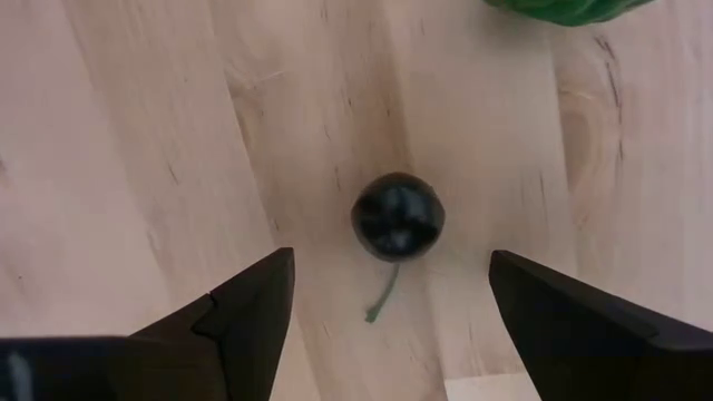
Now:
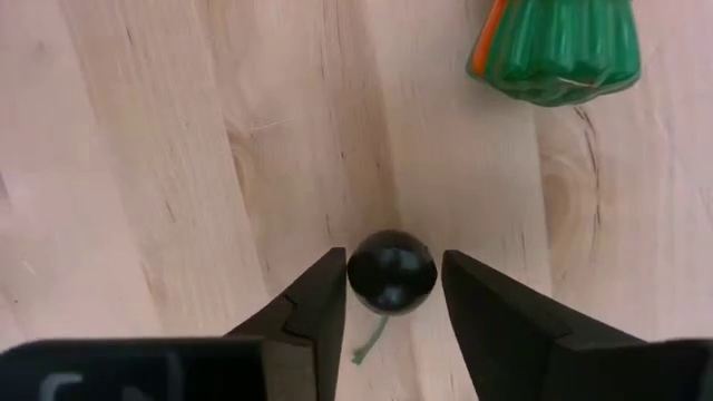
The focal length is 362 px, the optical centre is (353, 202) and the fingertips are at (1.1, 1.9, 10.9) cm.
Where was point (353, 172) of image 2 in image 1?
[362, 119]
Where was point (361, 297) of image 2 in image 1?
[369, 245]
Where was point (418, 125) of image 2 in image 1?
[428, 65]
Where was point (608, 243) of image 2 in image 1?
[632, 180]
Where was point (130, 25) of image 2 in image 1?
out of view
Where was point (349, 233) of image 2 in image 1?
[358, 184]
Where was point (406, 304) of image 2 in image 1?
[414, 250]
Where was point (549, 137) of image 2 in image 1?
[568, 71]
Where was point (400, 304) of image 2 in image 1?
[408, 250]
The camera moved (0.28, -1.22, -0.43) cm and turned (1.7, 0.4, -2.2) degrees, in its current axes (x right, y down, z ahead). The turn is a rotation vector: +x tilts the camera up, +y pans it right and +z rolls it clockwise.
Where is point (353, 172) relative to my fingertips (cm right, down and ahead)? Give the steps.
In image 1: (362, 119)
Lens distortion: small
With the camera's turn undone = (362, 119) rotated by (-1.7, -0.4, 2.2) degrees = (362, 131)
Disparity in y = 131 - 172 = -41 px
Pixels from centre = 131 - 202 = -71 px
Depth = (focal length × move down - pixels from centre × move ahead) / disparity = (362 × (-1.22) - (-71) × (-0.43)) / (-41) = (-441.64 - 30.53) / (-41) = -472.17 / (-41) = 11.5 cm
Right of the camera = (x - centre x) × depth / focal length = (353 - 353) × 11.5 / 362 = 0.0 cm
Down from the camera = (y - centre y) × depth / focal length = (172 - 202) × 11.5 / 362 = -1.0 cm
Offset = (right, down, depth) - fingertips = (0.0, -1.0, 11.5) - (1.1, 1.9, 10.9) = (-1.1, -2.9, 0.6) cm
Between the fingers? no
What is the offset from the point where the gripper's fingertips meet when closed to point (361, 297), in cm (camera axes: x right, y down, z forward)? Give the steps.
In image 1: (369, 245)
Lens distortion: small
With the camera's turn undone = (369, 245) rotated by (-1.7, -0.4, 2.2) degrees = (365, 256)
Disparity in y = 256 - 297 = -41 px
Pixels from centre = 256 - 202 = 54 px
Depth = (focal length × move down - pixels from centre × move ahead) / disparity = (362 × (-1.22) - 54 × (-0.43)) / (-41) = (-441.64 - (-23.22)) / (-41) = -418.42 / (-41) = 10.2 cm
Right of the camera = (x - centre x) × depth / focal length = (361 - 353) × 10.2 / 362 = 0.2 cm
Down from the camera = (y - centre y) × depth / focal length = (297 - 202) × 10.2 / 362 = 2.7 cm
Offset = (right, down, depth) - fingertips = (0.2, 2.7, 10.2) - (1.1, 1.9, 10.9) = (-0.9, 0.8, -0.7) cm
Between the fingers? yes
